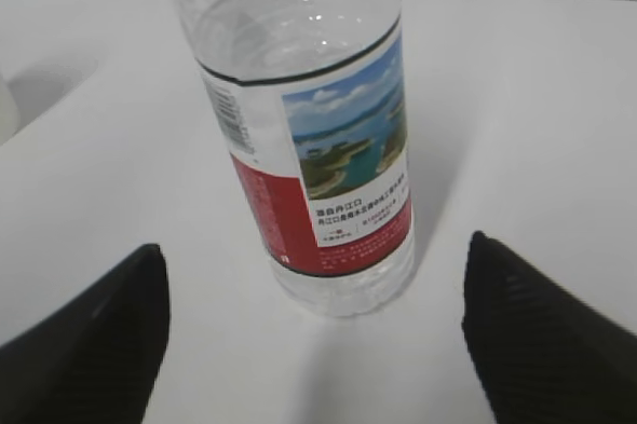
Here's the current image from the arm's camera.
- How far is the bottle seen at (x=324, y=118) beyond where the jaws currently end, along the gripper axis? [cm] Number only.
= 4.0
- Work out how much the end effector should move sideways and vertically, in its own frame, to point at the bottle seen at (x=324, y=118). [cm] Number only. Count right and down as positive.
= 0.3, -2.4
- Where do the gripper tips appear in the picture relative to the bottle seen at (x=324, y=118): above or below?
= below
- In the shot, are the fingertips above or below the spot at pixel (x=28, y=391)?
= above
